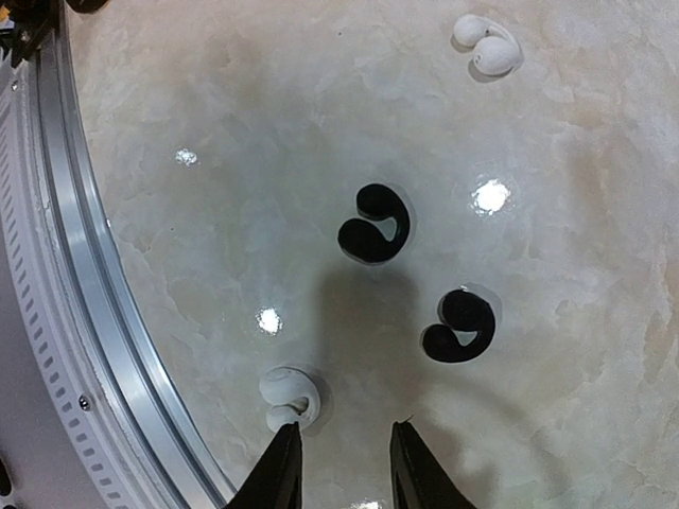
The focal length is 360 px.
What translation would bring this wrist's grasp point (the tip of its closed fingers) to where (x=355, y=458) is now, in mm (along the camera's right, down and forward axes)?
(5, 32, 40)

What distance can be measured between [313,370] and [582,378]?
0.11 metres

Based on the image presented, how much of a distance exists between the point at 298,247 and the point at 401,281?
4.1 centimetres

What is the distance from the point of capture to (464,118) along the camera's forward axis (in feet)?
0.41

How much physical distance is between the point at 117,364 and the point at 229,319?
0.08m

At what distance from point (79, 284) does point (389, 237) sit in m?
0.18

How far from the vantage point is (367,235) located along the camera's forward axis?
125 mm

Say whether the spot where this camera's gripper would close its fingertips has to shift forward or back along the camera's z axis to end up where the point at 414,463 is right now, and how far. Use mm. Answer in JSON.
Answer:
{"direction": "back", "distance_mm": 25}

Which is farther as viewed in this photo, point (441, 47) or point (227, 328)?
point (227, 328)

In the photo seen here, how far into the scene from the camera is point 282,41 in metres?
0.14

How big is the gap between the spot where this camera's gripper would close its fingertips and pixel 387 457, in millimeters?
50

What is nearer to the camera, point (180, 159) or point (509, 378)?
point (509, 378)

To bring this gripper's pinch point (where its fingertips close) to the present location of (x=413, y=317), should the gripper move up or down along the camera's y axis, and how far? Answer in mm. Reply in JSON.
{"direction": "up", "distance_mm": 29}

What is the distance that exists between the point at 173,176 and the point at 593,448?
22.1 centimetres

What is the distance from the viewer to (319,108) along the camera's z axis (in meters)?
0.14

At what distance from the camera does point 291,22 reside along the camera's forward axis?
0.466ft

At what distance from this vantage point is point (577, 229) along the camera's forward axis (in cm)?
11.3

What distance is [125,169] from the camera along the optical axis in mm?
165

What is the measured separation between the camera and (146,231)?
160 mm

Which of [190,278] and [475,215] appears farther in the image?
[190,278]

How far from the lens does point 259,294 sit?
0.14 m

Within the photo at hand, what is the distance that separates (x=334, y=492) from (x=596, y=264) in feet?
0.47

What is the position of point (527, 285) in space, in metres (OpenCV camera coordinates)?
(0.067, 0.012, 0.118)

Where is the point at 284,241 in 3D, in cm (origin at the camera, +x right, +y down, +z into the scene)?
(-2.2, -0.5, 14.1)

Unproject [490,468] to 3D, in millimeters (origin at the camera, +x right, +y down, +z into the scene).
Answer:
(60, 86, 119)
